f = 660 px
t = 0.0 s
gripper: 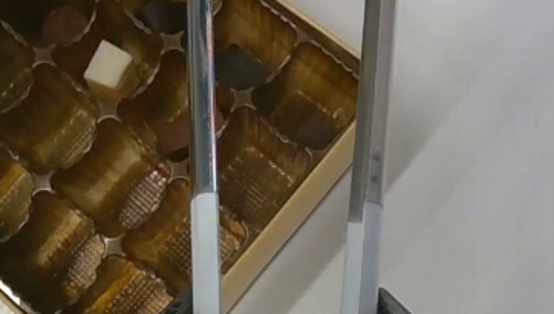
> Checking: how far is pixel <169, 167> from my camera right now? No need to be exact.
about 13 in
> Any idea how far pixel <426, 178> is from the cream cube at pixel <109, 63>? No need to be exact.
about 7 in
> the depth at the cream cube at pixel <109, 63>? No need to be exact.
about 13 in
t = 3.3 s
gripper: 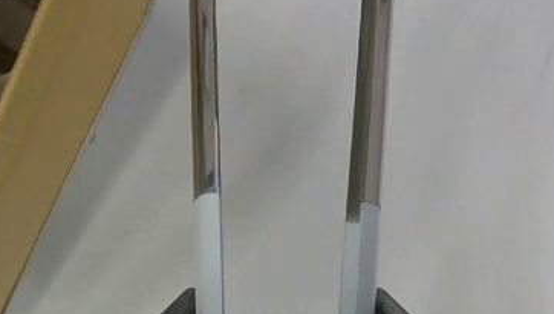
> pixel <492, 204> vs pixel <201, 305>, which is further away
pixel <492, 204>
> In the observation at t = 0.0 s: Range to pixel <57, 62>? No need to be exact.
about 13 in
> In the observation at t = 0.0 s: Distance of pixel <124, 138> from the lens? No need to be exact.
about 13 in
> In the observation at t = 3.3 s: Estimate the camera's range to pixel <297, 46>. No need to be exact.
about 14 in
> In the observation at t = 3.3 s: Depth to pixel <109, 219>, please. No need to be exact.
about 13 in
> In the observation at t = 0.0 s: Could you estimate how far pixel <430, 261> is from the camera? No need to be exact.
about 13 in
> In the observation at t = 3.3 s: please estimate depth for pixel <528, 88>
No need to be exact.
about 14 in
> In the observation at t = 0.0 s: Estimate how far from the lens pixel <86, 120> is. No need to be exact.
about 13 in
